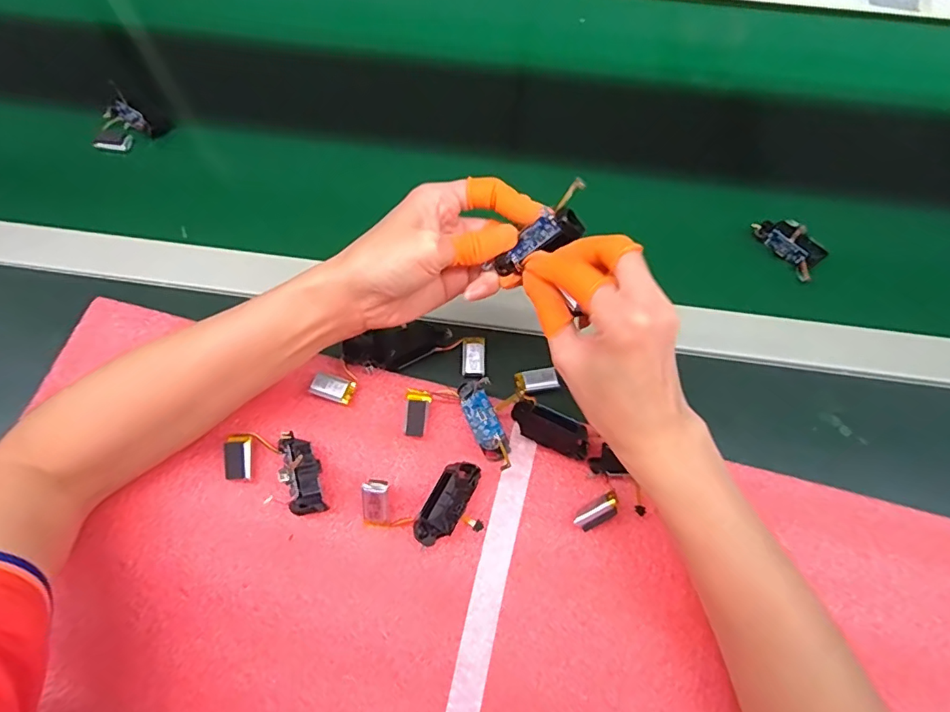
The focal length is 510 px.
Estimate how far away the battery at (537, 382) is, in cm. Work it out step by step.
Endpoints: (516, 386), (559, 376)
True size ≈ 3.2 cm
Size in the image = sqrt((559 - 516)^2 + (386 - 376)^2) = 44 px
Depth = focal length * true size / size in the image = 510 * 3.2 / 44 = 37.1 cm
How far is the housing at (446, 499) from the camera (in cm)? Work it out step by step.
Endpoints: (471, 463), (423, 546)
True size ≈ 6.1 cm
Size in the image = sqrt((471 - 423)^2 + (546 - 463)^2) = 96 px
Depth = focal length * true size / size in the image = 510 * 6.1 / 96 = 32.4 cm
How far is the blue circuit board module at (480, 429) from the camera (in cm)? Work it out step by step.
Endpoints: (472, 379), (503, 469)
True size ≈ 6.5 cm
Size in the image = sqrt((503 - 472)^2 + (469 - 379)^2) = 95 px
Depth = focal length * true size / size in the image = 510 * 6.5 / 95 = 34.9 cm
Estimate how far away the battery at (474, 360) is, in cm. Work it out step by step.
Endpoints: (473, 337), (473, 378)
True size ≈ 3.1 cm
Size in the image = 378 - 337 = 41 px
Depth = focal length * true size / size in the image = 510 * 3.1 / 41 = 38.6 cm
